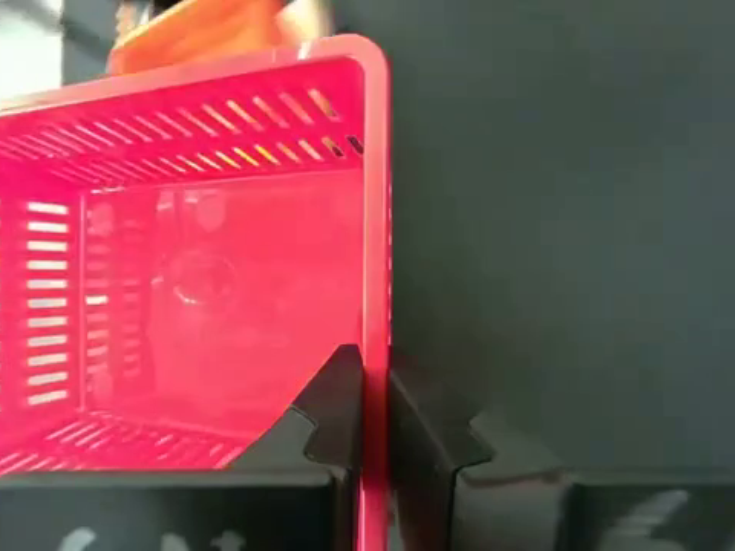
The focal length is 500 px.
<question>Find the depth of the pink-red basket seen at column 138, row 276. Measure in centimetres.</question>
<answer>19.0</answer>
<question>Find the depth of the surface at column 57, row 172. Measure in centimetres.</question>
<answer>17.6</answer>
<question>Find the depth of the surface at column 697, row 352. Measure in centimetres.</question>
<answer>28.8</answer>
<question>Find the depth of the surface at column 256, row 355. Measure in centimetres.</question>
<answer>17.2</answer>
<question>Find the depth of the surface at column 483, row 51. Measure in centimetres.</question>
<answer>36.5</answer>
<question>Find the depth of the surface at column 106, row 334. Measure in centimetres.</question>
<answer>19.3</answer>
